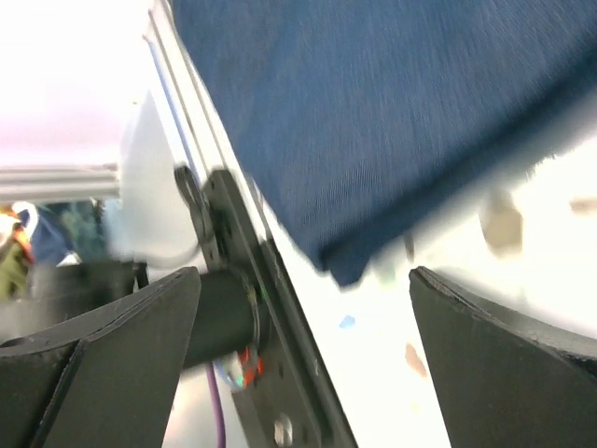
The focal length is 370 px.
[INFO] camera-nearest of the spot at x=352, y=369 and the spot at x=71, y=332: spot at x=71, y=332
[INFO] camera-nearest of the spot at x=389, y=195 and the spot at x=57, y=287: spot at x=389, y=195
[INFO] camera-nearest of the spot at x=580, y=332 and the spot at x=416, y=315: spot at x=580, y=332
